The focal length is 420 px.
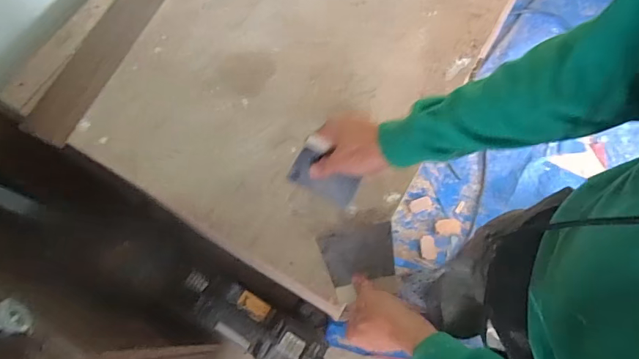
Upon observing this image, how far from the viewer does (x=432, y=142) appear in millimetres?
443

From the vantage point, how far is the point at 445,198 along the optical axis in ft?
4.60

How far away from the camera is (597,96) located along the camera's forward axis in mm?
353

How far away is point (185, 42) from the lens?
733mm

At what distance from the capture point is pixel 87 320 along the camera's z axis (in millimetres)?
1002

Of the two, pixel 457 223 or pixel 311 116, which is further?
pixel 457 223

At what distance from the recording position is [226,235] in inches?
24.63

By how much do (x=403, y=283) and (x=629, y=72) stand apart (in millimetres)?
1043

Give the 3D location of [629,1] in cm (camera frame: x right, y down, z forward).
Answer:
(23.0, -13.2, 31.4)

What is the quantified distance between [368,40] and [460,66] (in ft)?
0.53

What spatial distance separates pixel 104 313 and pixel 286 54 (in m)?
0.81

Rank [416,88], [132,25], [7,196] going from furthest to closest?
[7,196] > [132,25] > [416,88]

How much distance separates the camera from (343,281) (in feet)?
1.93

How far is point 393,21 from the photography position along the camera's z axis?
739 mm

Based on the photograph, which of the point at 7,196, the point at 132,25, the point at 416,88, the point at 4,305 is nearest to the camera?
the point at 4,305

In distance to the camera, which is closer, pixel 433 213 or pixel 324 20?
pixel 324 20

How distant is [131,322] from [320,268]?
722 mm

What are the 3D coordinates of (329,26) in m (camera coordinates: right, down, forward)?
(0.017, -0.266, 0.736)

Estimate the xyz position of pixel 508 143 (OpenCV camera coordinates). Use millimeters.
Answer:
(189, -36, 423)

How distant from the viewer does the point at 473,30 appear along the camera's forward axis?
2.372 feet

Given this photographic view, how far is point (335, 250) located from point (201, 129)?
28.9 cm

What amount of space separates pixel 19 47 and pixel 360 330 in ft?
2.52

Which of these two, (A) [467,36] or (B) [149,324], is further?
(B) [149,324]
